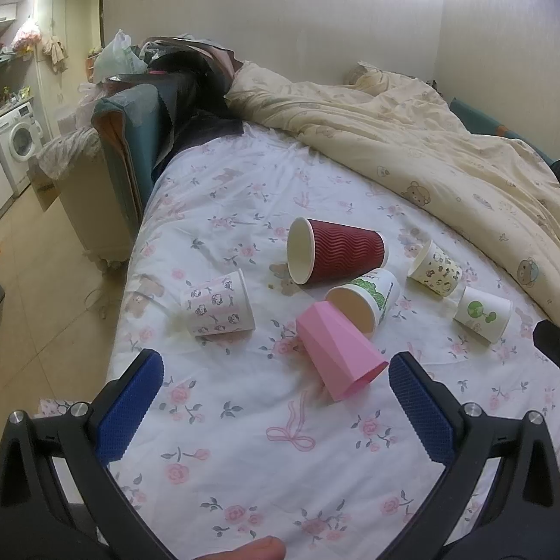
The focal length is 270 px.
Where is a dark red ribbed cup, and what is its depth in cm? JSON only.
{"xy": [325, 251], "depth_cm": 31.1}
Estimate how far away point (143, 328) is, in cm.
27.4
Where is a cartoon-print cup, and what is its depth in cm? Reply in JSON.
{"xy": [215, 306], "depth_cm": 26.3}
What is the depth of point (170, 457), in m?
0.189
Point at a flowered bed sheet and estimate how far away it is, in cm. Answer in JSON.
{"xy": [244, 449], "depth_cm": 20.9}
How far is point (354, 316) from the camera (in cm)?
27.6
